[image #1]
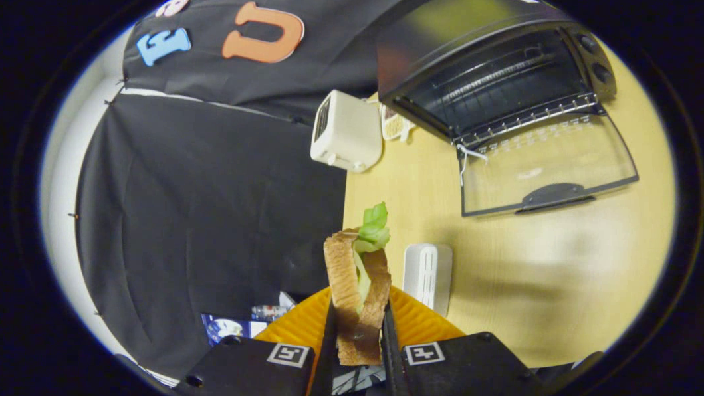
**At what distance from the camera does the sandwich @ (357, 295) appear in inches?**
Approximately 4.1 inches.

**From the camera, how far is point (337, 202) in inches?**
41.1 inches or so.

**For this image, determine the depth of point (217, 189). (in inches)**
31.8 inches.

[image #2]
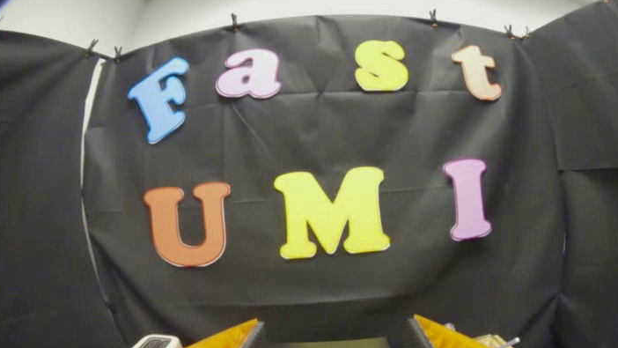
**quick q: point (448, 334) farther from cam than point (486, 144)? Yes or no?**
No.

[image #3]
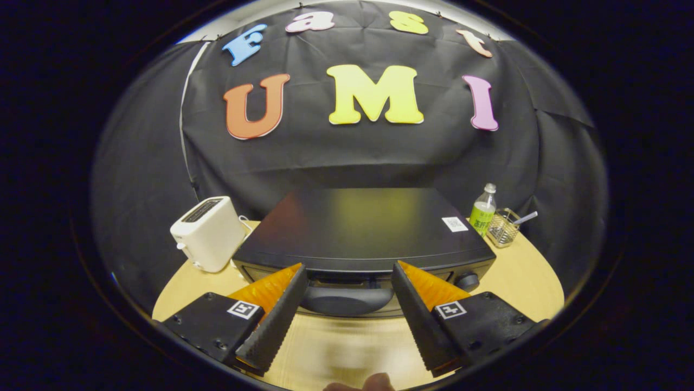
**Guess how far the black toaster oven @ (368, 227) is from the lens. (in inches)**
8.8 inches, roughly.

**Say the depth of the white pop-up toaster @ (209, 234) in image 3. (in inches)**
12.6 inches.

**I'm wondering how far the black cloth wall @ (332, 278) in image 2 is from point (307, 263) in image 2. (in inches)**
It's about 3.7 inches.

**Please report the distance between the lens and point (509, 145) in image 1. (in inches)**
Estimated at 10.4 inches.

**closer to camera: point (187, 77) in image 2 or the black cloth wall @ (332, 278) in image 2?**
the black cloth wall @ (332, 278) in image 2

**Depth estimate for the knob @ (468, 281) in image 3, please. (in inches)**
6.2 inches, roughly.

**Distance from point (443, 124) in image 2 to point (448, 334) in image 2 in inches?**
Close to 39.9 inches.

